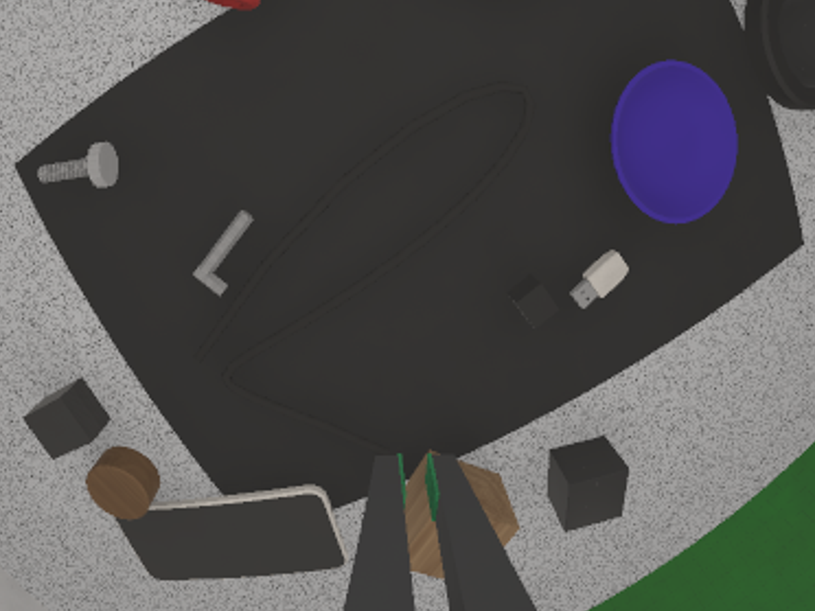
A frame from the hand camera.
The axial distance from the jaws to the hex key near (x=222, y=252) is 5.4 inches.
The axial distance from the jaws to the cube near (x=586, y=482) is 4.1 inches.
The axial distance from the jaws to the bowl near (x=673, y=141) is 5.5 inches.
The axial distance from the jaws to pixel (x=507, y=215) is 5.7 inches.
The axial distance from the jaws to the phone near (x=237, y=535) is 5.3 inches.
